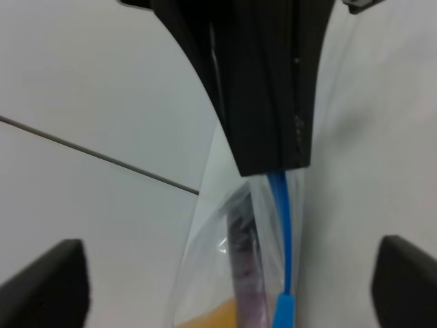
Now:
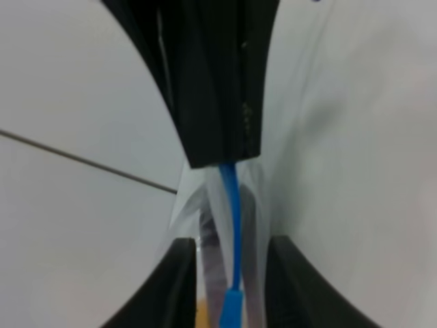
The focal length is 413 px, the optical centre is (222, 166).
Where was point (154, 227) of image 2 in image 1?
[176, 229]
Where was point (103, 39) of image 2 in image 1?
[130, 44]
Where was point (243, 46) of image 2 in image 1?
[296, 62]
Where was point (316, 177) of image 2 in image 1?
[344, 184]
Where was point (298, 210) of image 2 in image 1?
[325, 217]
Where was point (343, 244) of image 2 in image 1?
[373, 252]
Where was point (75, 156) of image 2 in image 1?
[101, 158]
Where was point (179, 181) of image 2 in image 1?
[201, 182]
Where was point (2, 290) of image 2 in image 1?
hidden
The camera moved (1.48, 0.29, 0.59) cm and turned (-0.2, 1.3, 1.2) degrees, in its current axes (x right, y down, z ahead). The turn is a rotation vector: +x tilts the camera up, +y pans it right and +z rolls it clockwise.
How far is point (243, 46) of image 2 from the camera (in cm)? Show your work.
Match in image 1: (296, 62)
Lens distortion: small
Corrected for the turn = (296, 62) rotated by (0.2, -1.3, -1.2) degrees = (284, 59)
Shift in x = 284 - 243 = 41 px
Pixels from centre = 284 - 222 = 62 px
Depth = (focal length × move right - pixels from centre × move ahead) / shift = (413 × 1.48 - 62 × 0.59) / 41 = (611.24 - 36.58) / 41 = 574.66 / 41 = 14.0 cm
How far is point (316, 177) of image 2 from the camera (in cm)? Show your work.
Match in image 1: (344, 184)
Lens distortion: small
Corrected for the turn = (344, 184) rotated by (0.2, -1.3, -1.2) degrees = (334, 180)
Shift in x = 334 - 316 = 18 px
Pixels from centre = 334 - 222 = 112 px
Depth = (focal length × move right - pixels from centre × move ahead) / shift = (413 × 1.48 - 112 × 0.59) / 18 = (611.24 - 66.08) / 18 = 545.16 / 18 = 30.3 cm
